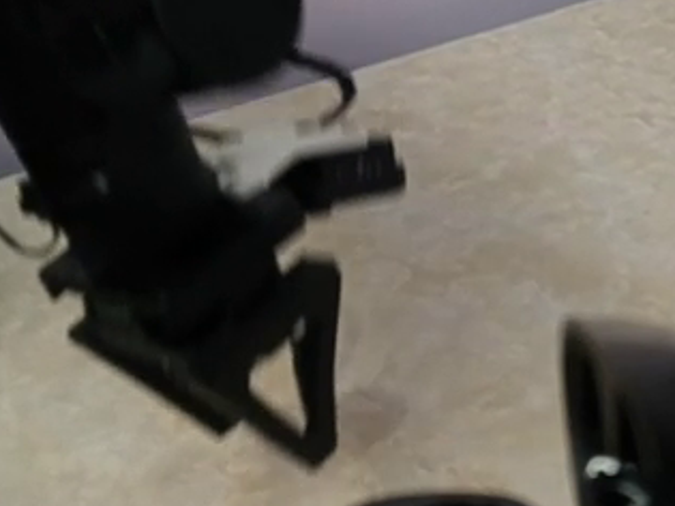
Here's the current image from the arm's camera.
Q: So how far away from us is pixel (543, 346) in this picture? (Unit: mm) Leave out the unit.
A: 533
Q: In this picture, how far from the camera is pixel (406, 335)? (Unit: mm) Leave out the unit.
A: 561
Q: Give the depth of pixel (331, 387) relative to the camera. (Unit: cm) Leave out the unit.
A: 42.0
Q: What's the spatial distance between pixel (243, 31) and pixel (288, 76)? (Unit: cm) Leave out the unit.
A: 55.4
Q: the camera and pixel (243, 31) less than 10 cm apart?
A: No.
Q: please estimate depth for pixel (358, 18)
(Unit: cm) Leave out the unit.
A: 86.8
